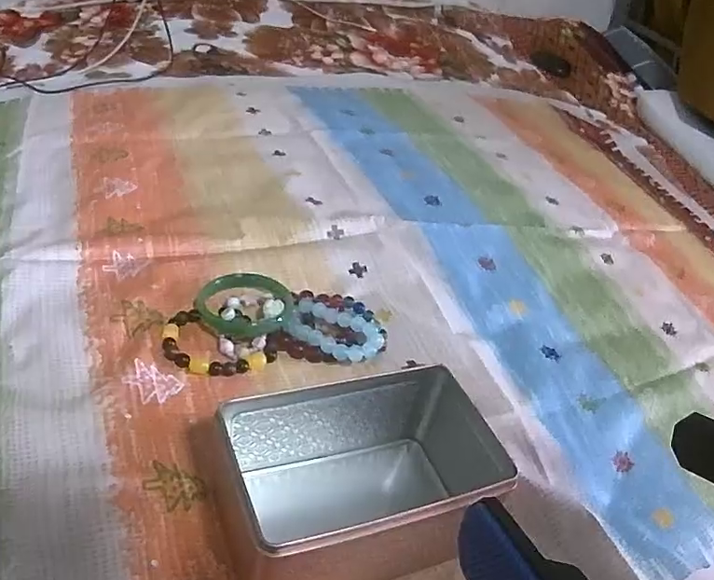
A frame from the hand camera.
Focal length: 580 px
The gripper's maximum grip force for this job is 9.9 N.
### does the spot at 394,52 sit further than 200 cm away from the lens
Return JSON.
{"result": false}

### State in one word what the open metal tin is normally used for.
Storage

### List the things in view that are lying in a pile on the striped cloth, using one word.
Bracelets

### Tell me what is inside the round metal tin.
The tin is rectangular and empty.

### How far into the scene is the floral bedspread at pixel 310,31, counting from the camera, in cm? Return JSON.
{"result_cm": 99}

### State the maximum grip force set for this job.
The maximum grip force is 9.9 N.

